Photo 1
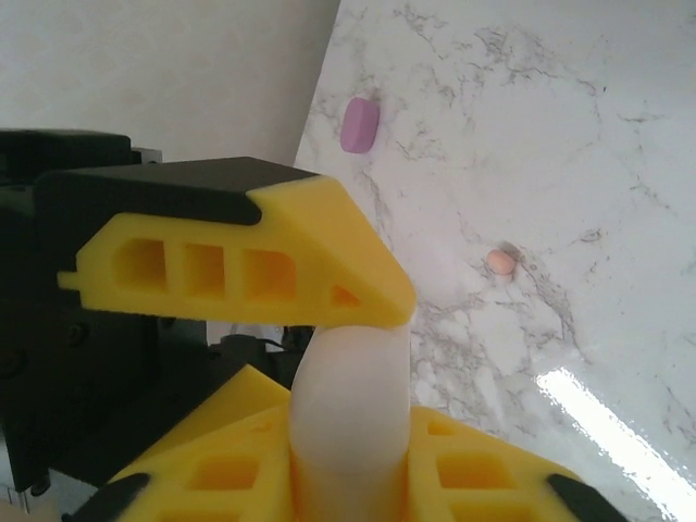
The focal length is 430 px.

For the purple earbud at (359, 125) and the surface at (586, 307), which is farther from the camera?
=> purple earbud at (359, 125)
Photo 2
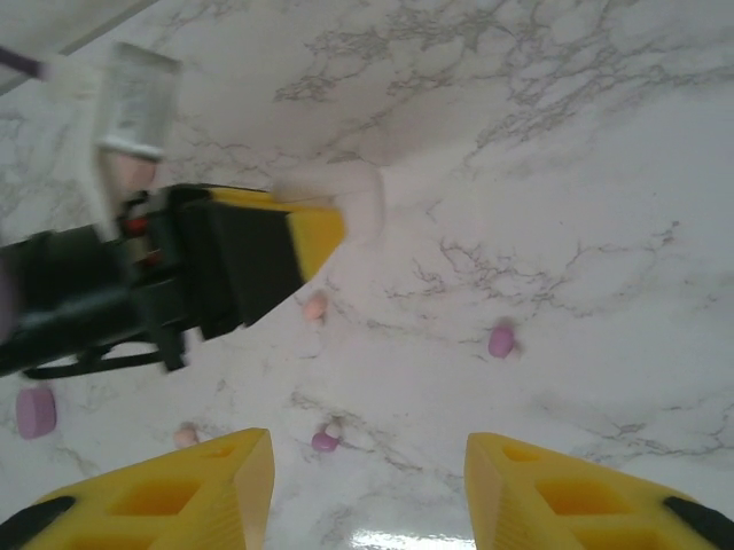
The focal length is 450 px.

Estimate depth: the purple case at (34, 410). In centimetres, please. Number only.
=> 52.2
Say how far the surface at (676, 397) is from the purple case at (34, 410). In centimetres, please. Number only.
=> 62.9
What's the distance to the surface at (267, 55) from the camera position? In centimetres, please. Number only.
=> 42.5
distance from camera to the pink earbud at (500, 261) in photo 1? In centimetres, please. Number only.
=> 31.3
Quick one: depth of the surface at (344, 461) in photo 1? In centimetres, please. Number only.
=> 6.6
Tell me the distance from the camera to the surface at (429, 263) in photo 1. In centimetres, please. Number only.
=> 39.1
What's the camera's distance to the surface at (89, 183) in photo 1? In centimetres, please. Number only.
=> 7.3
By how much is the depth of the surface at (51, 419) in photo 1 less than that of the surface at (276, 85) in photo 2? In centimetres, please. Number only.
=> 31.7
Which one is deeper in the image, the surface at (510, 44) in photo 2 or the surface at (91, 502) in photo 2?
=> surface at (510, 44) in photo 2
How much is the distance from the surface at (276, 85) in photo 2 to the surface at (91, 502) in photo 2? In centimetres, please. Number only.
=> 41.4
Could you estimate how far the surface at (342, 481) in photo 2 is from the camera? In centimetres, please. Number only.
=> 35.9
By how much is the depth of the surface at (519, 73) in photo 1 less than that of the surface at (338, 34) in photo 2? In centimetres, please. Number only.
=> 7.1
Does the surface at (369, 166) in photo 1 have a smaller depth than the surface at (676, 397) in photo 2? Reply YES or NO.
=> NO
